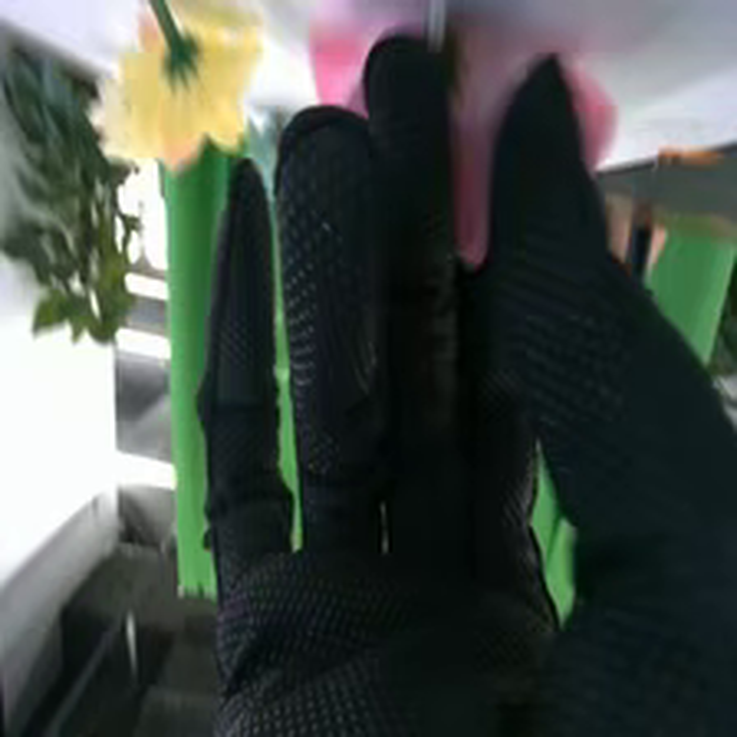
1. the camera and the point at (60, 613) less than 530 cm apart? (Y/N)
Y
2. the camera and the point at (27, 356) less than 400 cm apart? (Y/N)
Y
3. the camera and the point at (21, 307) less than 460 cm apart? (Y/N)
Y
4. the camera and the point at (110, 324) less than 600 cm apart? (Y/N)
Y
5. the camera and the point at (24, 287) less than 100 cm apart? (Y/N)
N
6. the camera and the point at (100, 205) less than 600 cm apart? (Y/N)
Y
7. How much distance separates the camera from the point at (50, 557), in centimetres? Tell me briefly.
From the lens, the point at (50, 557) is about 260 cm away.
